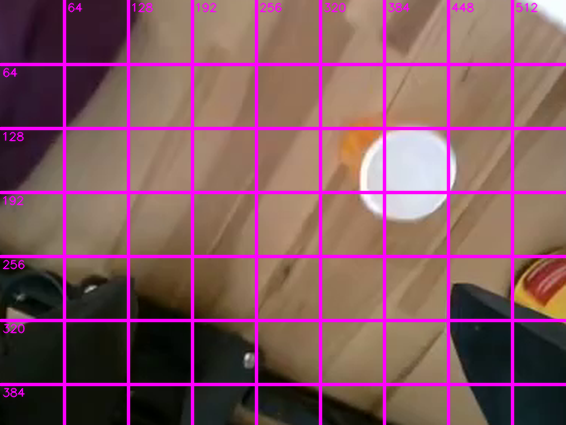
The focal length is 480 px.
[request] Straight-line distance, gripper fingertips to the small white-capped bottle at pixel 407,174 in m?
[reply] Roughly 0.15 m.
